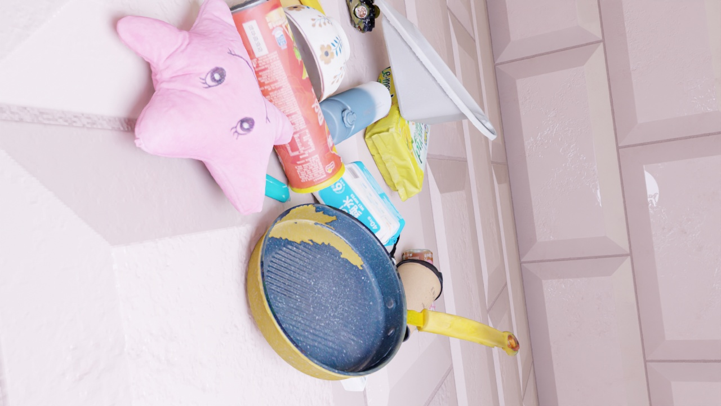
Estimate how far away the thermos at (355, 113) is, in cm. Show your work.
Opposite edges: (326, 123), (391, 97)
True size across the view ≈ 10.2 cm
Size in the image = √((391 - 326)² + (123 - 97)²) = 70 px
Focal length ≈ 520 px
Depth = focal length × true size / size in the image = 520 × 10.2 / 70 = 75.8 cm
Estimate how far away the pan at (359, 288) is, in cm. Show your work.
Opposite edges: (280, 215), (513, 355)
True size across the view ≈ 31.4 cm
Size in the image = √((513 - 280)² + (355 - 215)²) = 272 px
Depth = focal length × true size / size in the image = 520 × 31.4 / 272 = 60.0 cm
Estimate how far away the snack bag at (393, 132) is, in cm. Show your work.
Opposite edges: (389, 67), (405, 200)
True size across the view ≈ 24.8 cm
Size in the image = √((405 - 389)² + (200 - 67)²) = 134 px
Depth = focal length × true size / size in the image = 520 × 24.8 / 134 = 96.2 cm
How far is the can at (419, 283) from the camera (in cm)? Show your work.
Opposite edges: (412, 248), (427, 308)
True size across the view ≈ 11.6 cm
Size in the image = √((427 - 412)² + (308 - 248)²) = 62 px
Depth = focal length × true size / size in the image = 520 × 11.6 / 62 = 97.3 cm
